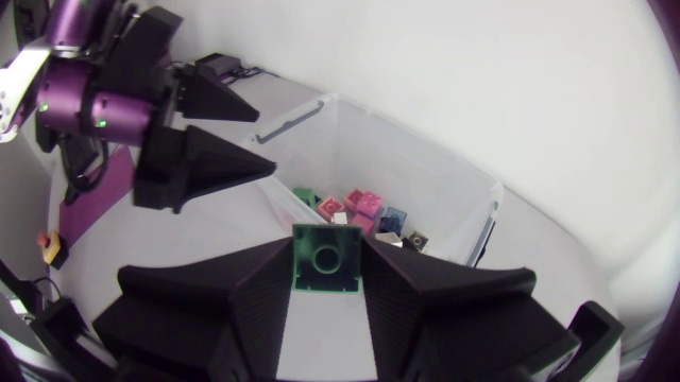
distance camera to the spot at pixel (194, 267) (centimetres) ... 5.5
green brick position in the image ... (327, 255)
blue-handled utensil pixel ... not found
